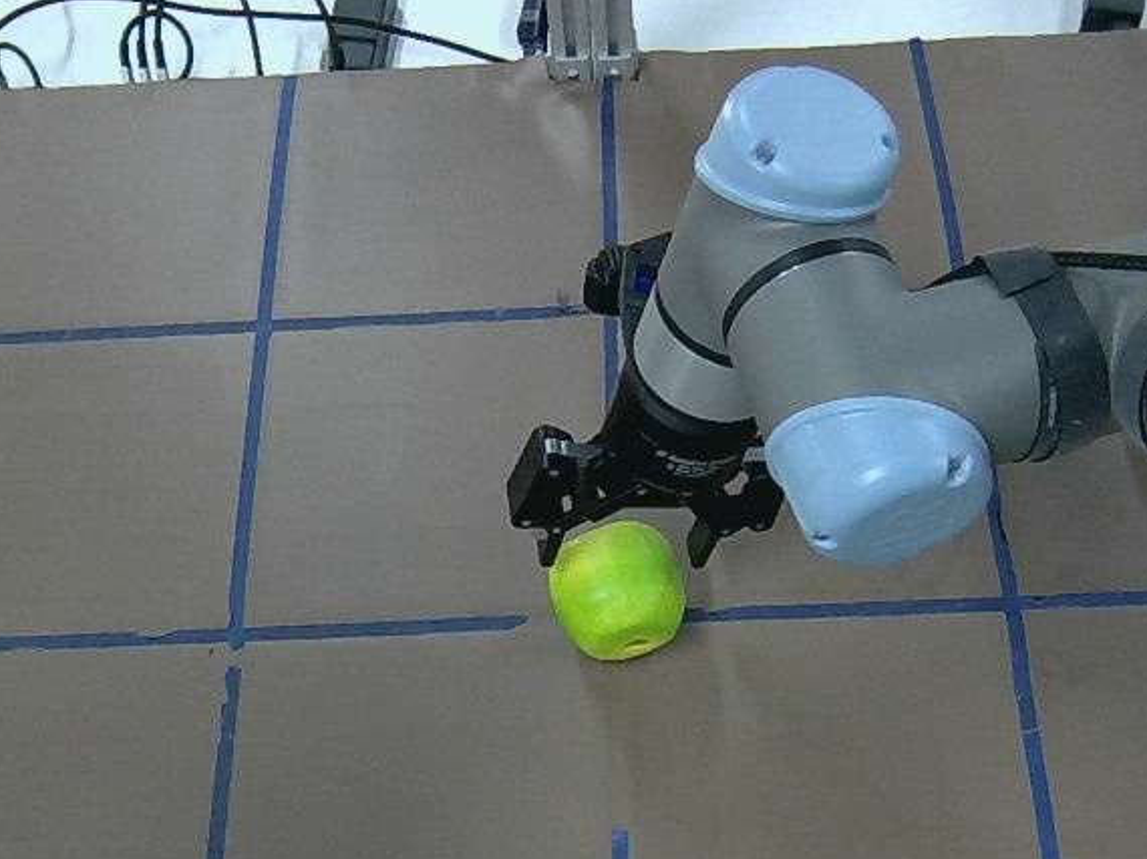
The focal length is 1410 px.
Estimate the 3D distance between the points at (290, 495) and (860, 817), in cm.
42.6
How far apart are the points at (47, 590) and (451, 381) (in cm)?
30.1
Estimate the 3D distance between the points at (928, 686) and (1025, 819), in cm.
9.8
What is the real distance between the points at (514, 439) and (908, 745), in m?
0.329
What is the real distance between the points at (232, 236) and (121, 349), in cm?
12.2
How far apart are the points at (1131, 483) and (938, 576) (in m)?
0.145
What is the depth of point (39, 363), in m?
0.991
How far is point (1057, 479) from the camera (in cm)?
90.8
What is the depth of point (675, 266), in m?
0.617
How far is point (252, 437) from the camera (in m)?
0.952
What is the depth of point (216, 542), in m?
0.921
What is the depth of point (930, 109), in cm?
103.8
